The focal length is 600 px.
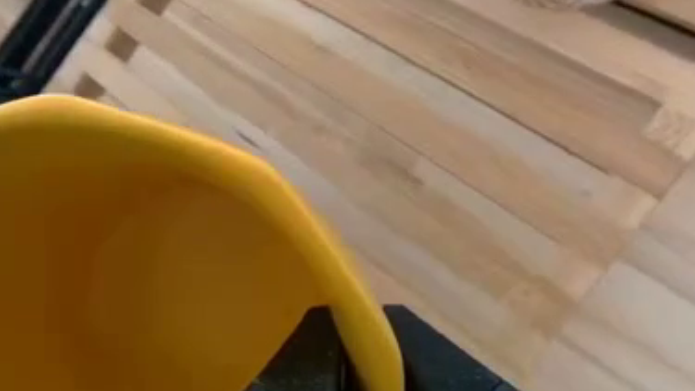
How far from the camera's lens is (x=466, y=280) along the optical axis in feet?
0.66

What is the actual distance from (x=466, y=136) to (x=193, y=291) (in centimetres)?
11.5

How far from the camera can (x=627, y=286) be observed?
1.113 feet

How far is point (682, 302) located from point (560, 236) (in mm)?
180

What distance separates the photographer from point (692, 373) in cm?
31.8

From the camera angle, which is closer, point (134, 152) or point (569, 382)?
point (134, 152)

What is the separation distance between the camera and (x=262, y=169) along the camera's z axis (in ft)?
0.28

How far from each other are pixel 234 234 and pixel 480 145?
0.351 ft

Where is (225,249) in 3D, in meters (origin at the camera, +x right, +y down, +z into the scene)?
(-0.029, 0.013, 0.140)

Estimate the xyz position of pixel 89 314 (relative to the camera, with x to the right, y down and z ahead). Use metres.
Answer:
(-0.065, 0.030, 0.145)

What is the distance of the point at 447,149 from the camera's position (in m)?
0.22

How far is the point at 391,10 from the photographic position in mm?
239

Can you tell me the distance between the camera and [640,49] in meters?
0.20

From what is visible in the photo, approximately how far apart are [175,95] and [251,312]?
15.4cm

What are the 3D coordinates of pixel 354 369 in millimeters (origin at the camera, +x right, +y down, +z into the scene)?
(1, 25, 86)

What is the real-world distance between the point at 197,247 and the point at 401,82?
118mm

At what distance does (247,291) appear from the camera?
0.462 ft

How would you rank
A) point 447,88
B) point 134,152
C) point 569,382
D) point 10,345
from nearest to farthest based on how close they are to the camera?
point 134,152
point 10,345
point 447,88
point 569,382

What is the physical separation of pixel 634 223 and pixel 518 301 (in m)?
0.04

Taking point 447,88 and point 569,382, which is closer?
point 447,88

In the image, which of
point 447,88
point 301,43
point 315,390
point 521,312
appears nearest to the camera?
point 315,390

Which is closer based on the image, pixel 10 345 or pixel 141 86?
pixel 10 345

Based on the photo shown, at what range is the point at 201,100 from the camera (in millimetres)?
261
